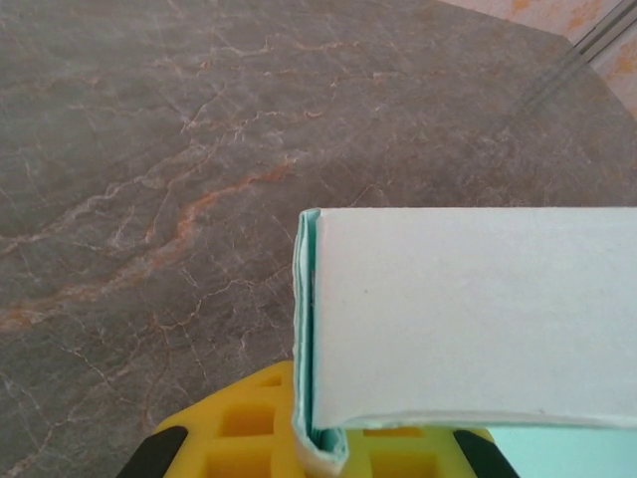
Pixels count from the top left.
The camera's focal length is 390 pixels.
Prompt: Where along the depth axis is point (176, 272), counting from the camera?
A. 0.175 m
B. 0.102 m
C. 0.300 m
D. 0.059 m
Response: A

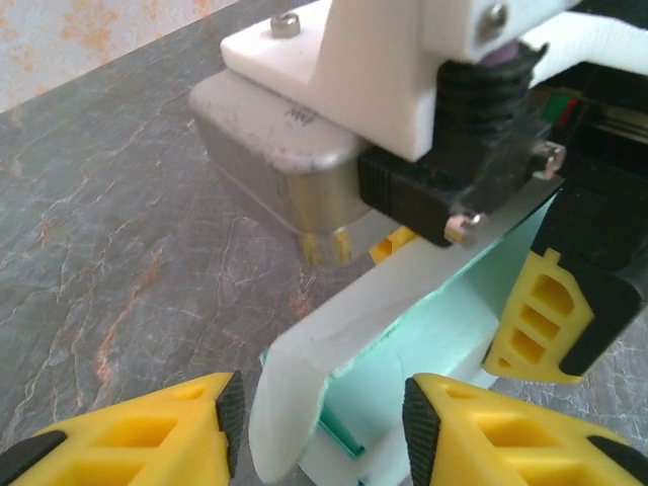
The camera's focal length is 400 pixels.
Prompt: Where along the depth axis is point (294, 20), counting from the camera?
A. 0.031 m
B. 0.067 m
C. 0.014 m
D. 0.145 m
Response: B

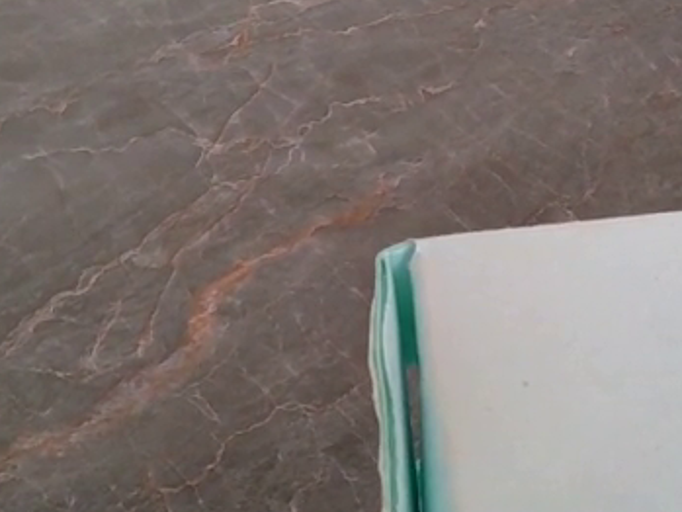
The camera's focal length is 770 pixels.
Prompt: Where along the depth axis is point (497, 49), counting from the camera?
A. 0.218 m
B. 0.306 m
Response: B

